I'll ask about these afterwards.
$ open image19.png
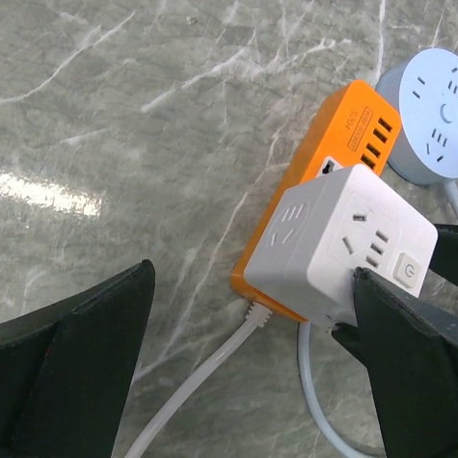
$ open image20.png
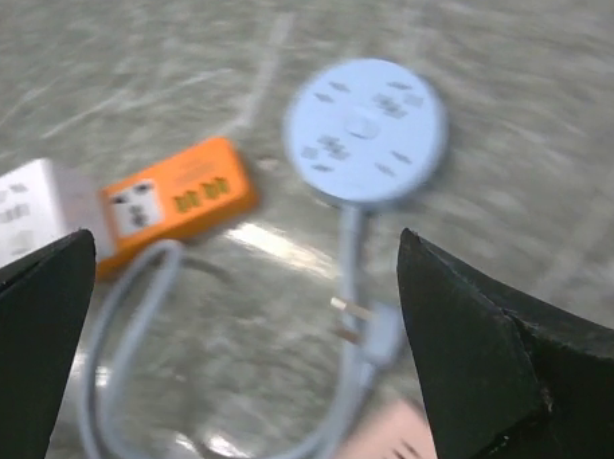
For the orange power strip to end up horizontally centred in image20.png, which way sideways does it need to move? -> Right
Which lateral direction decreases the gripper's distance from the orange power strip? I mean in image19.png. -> Right
